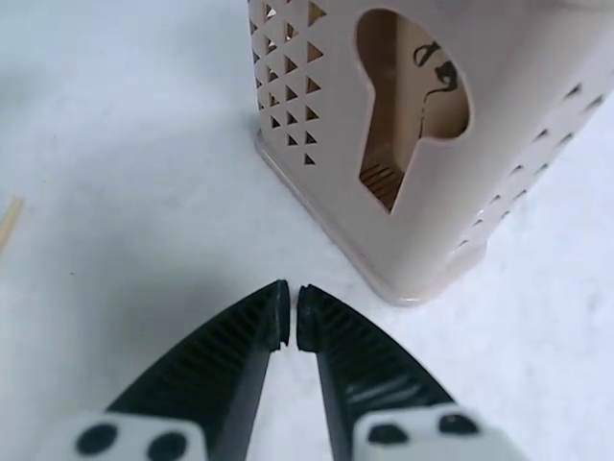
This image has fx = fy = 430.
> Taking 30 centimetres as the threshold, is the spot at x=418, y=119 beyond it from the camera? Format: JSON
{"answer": false}
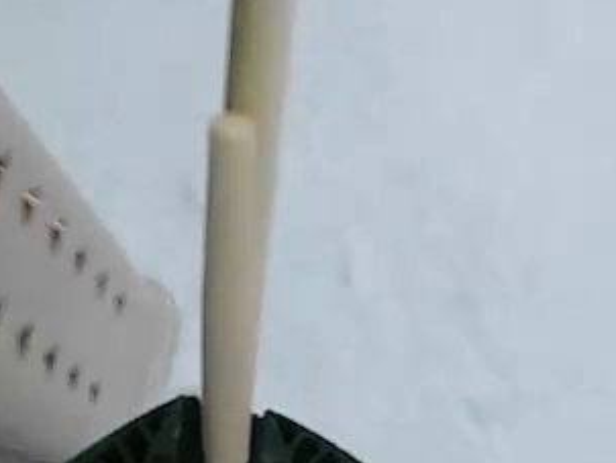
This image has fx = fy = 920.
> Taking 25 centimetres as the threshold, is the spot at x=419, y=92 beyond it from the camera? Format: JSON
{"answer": true}
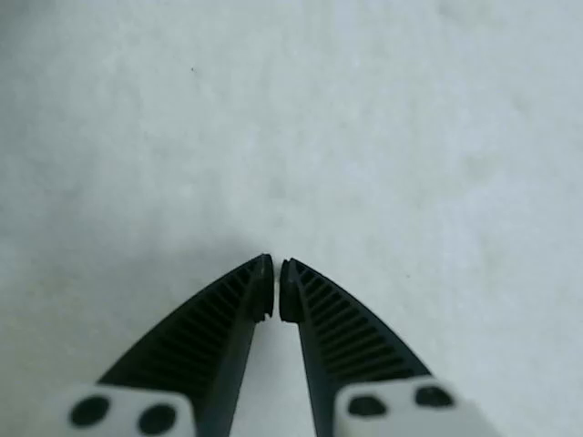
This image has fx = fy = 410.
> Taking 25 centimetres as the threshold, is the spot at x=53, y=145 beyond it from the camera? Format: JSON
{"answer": false}
